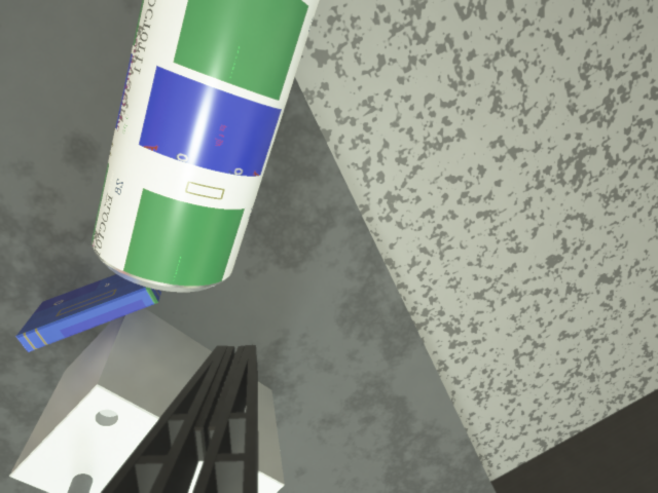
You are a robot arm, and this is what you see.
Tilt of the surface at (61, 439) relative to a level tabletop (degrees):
0°
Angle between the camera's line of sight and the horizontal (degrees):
65°
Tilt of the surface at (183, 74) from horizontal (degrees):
16°
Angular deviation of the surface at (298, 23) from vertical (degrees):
38°
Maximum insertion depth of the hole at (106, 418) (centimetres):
0.5 centimetres
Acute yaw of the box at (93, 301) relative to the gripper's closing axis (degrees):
17°
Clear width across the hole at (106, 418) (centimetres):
0.8 centimetres
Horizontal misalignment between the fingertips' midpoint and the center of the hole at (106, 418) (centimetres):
7.1 centimetres
